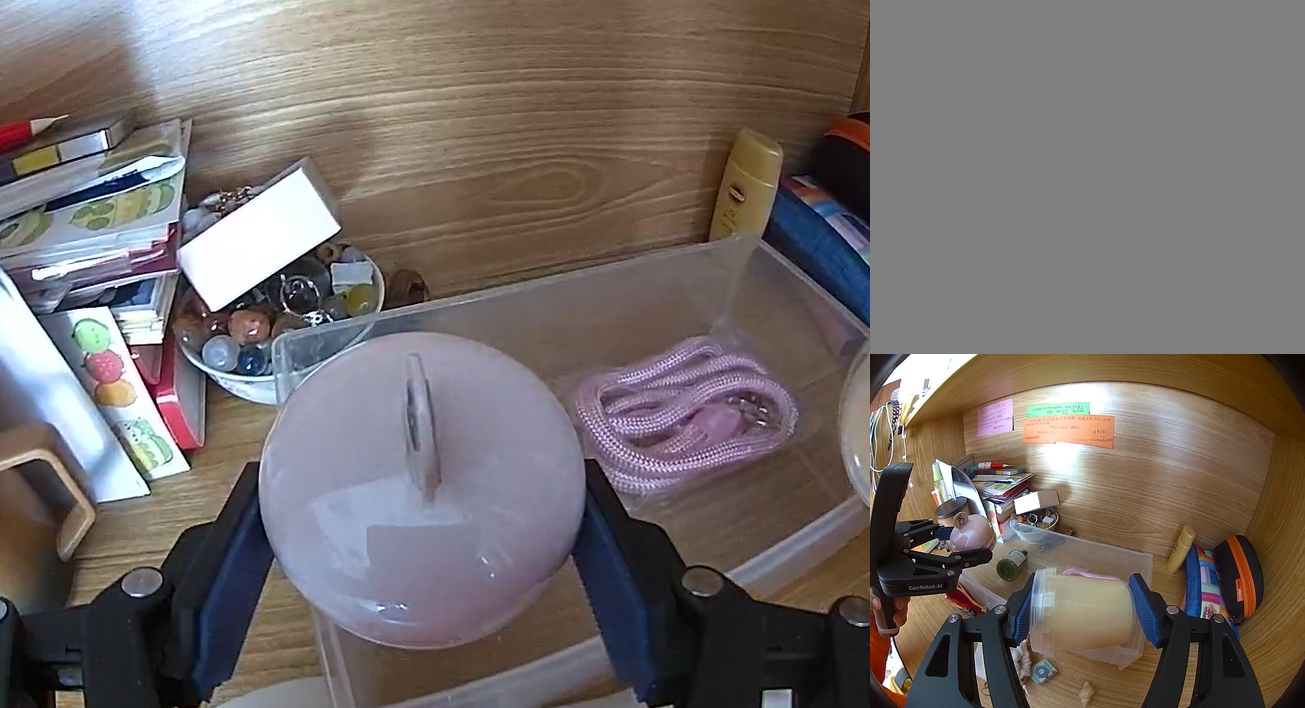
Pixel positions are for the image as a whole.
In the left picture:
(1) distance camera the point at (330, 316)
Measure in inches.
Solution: 10.3
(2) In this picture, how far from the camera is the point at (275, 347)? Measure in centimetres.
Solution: 22.3
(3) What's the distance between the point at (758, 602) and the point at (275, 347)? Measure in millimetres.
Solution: 196
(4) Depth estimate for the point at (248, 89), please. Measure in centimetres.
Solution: 25.2
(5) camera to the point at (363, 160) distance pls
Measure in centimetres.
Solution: 29.6
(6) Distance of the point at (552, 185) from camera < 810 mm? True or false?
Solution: True
